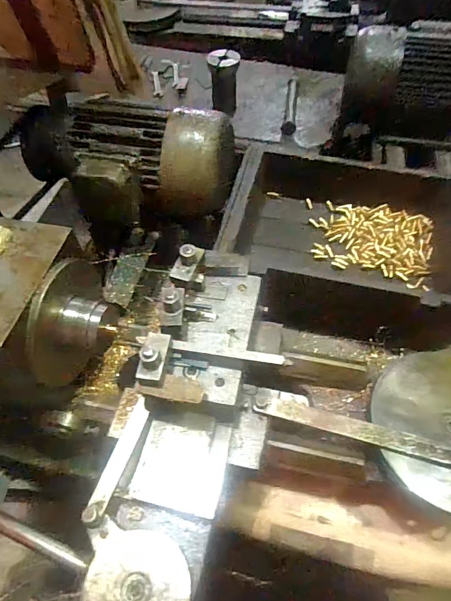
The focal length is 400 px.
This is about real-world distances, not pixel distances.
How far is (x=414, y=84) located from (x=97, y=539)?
2.902 ft

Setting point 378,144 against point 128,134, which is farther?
point 378,144

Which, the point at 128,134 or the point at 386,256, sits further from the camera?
the point at 386,256

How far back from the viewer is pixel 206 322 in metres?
0.493

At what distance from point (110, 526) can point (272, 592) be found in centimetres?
39.3

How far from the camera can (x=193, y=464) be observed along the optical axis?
1.477ft

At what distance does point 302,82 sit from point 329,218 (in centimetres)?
39.4

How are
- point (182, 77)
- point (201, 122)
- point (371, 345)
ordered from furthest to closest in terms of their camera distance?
point (182, 77) > point (371, 345) > point (201, 122)

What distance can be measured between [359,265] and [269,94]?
1.520 feet

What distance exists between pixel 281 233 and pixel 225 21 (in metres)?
0.757

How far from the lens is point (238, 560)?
2.191 feet

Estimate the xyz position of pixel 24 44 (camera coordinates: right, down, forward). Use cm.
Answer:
(-37.7, -48.0, 75.0)

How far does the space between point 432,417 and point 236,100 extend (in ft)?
2.521

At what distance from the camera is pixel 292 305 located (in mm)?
731

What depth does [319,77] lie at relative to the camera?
977 millimetres

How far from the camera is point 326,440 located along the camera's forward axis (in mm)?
501

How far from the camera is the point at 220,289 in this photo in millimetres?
521

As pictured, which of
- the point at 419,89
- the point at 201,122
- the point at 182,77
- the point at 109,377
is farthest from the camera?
the point at 182,77

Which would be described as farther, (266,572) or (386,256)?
(386,256)

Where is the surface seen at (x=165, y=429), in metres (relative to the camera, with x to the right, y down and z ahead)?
(-0.070, 0.149, 0.463)

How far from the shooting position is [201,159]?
0.615 m

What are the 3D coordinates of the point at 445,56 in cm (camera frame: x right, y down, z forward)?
(40.0, -44.4, 72.9)

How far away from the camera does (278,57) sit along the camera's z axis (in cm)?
114.2
